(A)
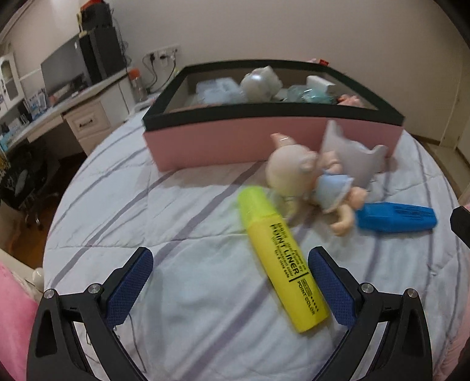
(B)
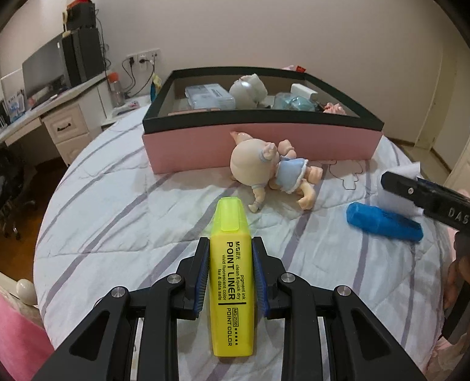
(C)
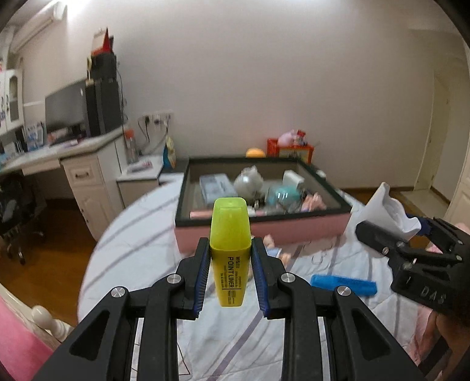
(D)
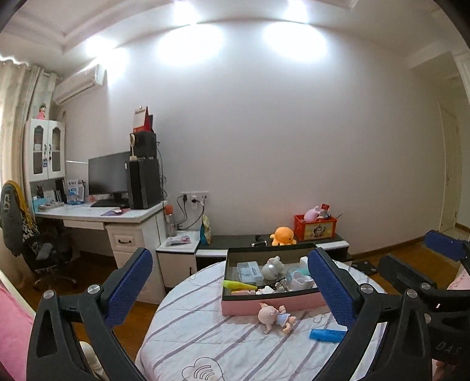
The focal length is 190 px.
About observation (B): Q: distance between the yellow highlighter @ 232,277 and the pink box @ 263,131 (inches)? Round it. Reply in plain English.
It comes to 5 in.

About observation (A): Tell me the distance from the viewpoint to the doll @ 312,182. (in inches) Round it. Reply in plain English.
Roughly 5 in from the viewpoint.

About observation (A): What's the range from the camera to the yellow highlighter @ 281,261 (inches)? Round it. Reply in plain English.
That's 4 in.

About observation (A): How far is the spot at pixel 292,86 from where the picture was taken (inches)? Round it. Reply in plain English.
Its depth is about 9 in.

